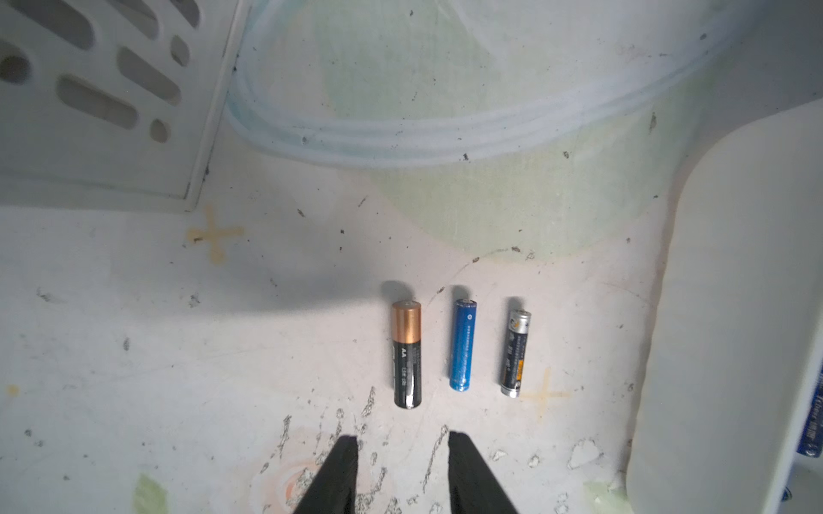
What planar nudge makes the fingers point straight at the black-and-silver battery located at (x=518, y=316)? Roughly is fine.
Right: 2 in, up: 0 in
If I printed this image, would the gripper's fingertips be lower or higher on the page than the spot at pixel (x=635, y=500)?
Higher
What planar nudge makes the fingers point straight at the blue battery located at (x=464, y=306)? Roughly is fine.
Right: 1 in, up: 0 in
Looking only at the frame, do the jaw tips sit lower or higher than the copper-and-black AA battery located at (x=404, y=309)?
Lower
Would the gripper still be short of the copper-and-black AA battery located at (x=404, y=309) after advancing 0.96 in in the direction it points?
Yes
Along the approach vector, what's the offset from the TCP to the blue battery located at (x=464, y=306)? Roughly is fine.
About 2 in
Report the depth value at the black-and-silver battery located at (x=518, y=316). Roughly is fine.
About 6 in
